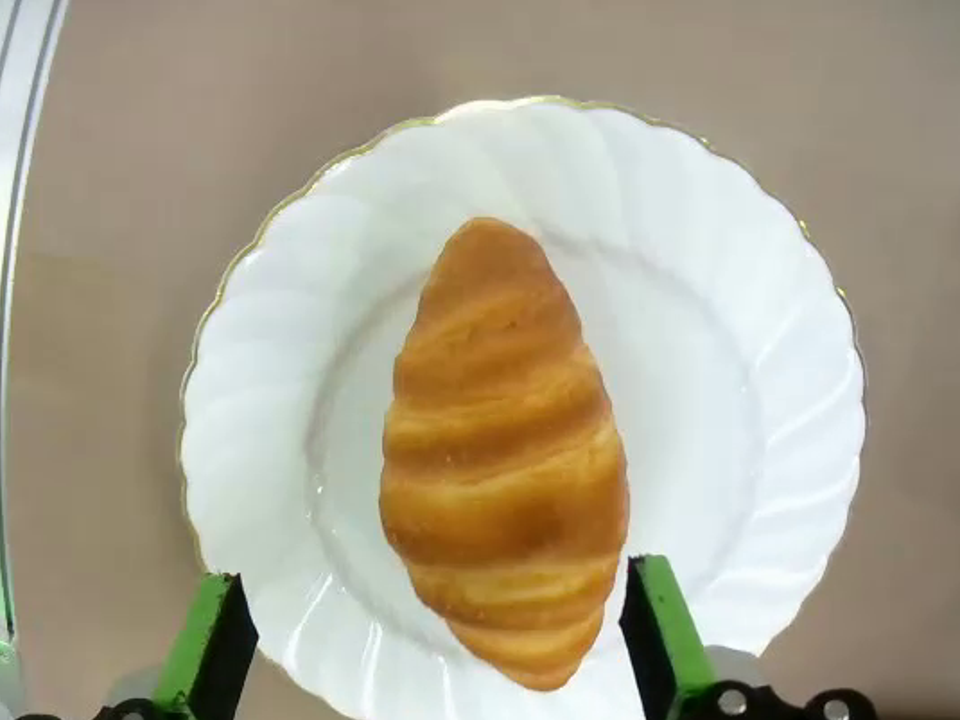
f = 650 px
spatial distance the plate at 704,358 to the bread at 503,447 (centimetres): 7
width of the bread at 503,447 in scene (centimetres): 6
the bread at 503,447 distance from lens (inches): 6
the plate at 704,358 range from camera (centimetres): 18
